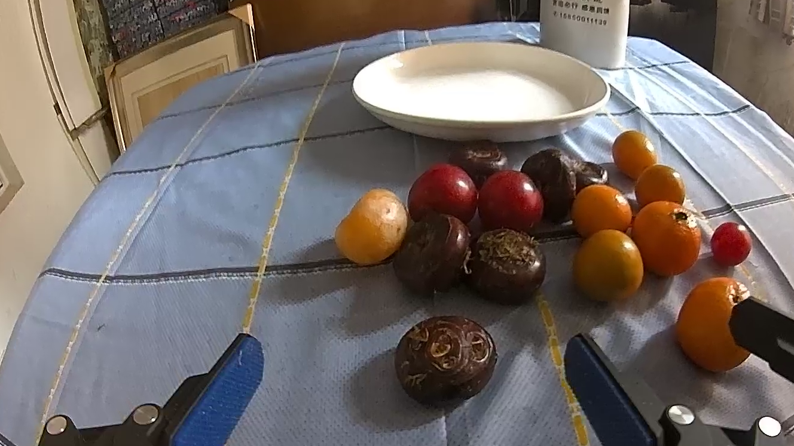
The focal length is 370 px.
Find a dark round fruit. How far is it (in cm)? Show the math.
Location: (506, 264)
Endpoints: (469, 257), (544, 276)
Apparent size = sqrt((544 - 469)^2 + (276 - 257)^2) = 77 px
True size: about 3.8 cm
Depth = focal length * true size / apparent size = 370 * 3.8 / 77 = 18.3 cm
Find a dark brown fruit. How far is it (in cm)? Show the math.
Location: (446, 358)
Endpoints: (396, 370), (495, 347)
Apparent size = sqrt((495 - 396)^2 + (370 - 347)^2) = 102 px
True size: about 4.2 cm
Depth = focal length * true size / apparent size = 370 * 4.2 / 102 = 15.2 cm
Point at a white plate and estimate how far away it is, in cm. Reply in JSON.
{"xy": [499, 91], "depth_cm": 36.6}
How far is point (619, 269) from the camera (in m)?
0.15
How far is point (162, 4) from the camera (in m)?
0.94
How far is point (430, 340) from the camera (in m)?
0.15
